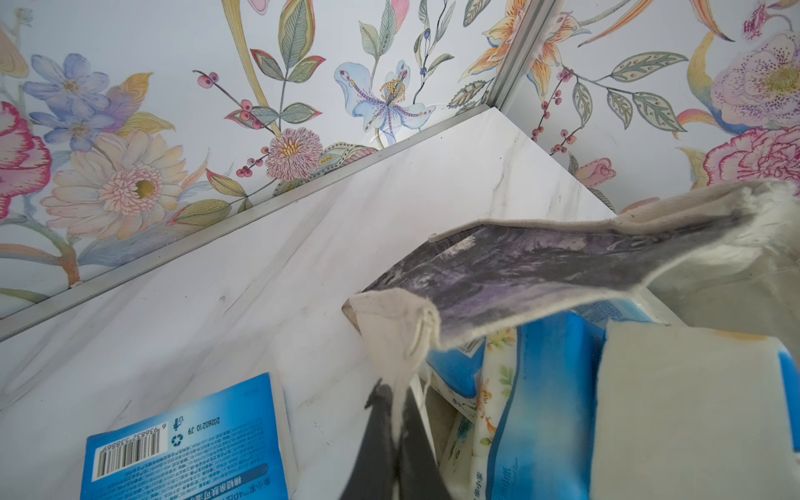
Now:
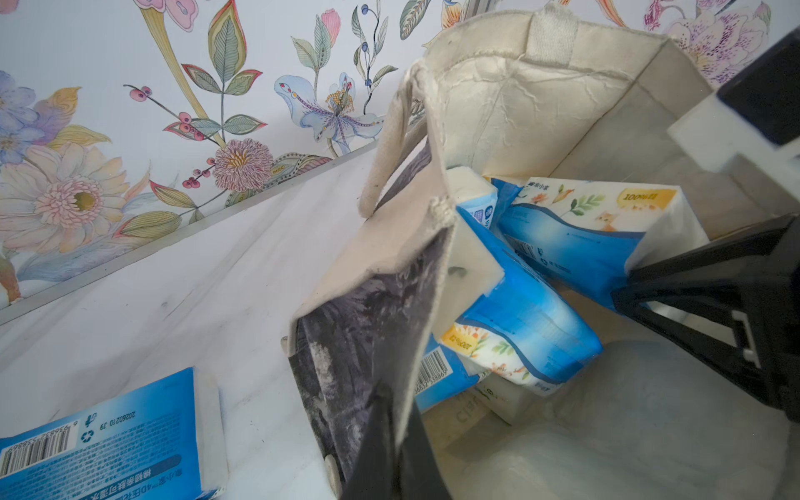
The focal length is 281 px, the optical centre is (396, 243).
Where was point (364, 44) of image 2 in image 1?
[427, 30]
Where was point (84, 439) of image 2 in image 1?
[174, 443]
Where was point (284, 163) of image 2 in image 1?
[332, 153]
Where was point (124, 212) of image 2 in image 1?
[179, 200]
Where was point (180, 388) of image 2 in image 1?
[259, 395]
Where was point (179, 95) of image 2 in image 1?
[244, 82]
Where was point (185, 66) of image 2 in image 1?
[253, 52]
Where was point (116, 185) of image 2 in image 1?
[174, 173]
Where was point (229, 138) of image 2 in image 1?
[284, 126]
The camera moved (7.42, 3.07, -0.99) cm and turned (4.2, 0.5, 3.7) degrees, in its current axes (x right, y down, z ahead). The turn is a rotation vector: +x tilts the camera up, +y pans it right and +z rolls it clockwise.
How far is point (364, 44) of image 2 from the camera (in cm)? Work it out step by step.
In image 1: (427, 30)
Lens distortion: small, but non-square pixels can throw off triangulation
Estimated depth ≈ 44.2 cm
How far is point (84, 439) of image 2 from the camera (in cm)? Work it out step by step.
In image 1: (174, 443)
Lens distortion: small, but non-square pixels can throw off triangulation
Estimated depth ≈ 21.2 cm
